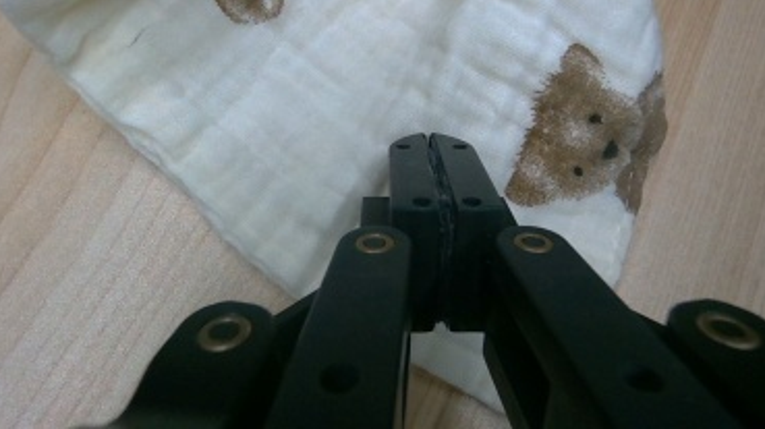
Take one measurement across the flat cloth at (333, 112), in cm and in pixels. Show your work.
Physical size ≈ 14.8 cm
Endpoints: (100, 112), (664, 112)
Apparent size = 664 − 100 = 564 px
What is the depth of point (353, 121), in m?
0.101
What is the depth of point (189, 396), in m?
0.050
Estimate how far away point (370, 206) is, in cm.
8.8
